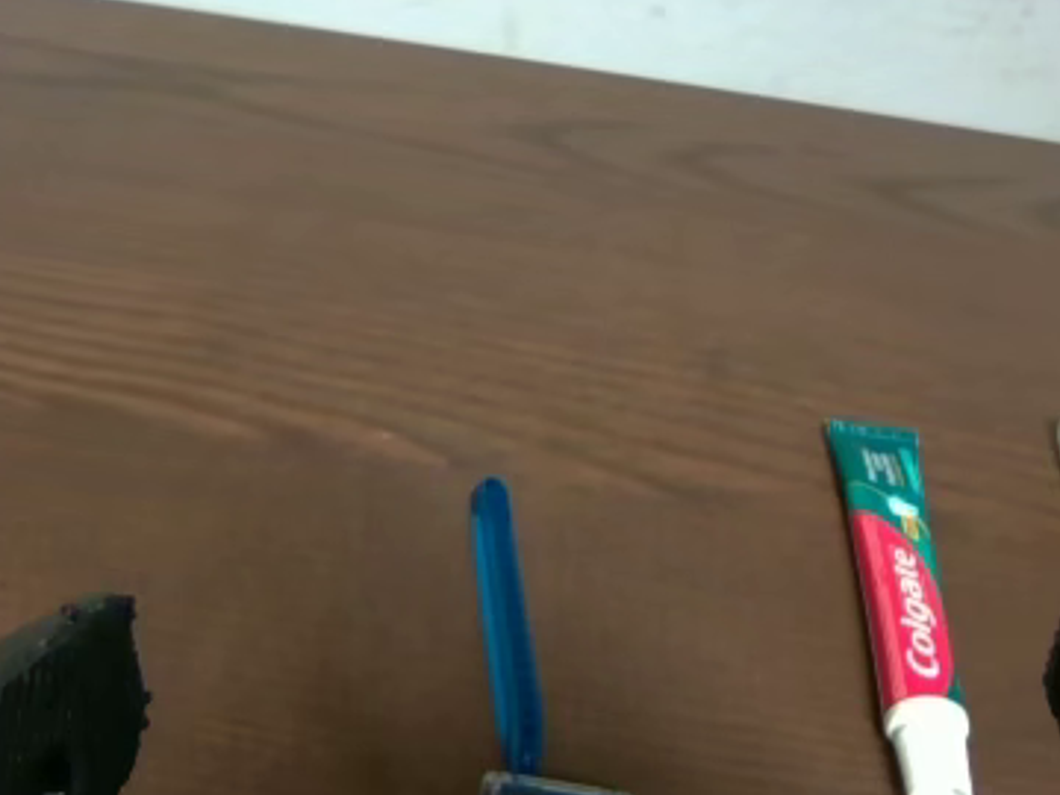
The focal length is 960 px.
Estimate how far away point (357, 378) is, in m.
0.350
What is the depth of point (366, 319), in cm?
37.7
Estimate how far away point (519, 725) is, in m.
0.248
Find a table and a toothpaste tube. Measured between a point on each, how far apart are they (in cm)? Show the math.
Table: at (219, 298), depth ≈ 37.5 cm
Toothpaste tube: at (902, 610), depth ≈ 28.1 cm
Gap across the image ≈ 25.4 cm
Depth gap = 37.5 - 28.1 = 9.4 cm
Total distance = √(gap across the image² + depth gap²) = √(25.4² + 9.4²) = 27.1 cm
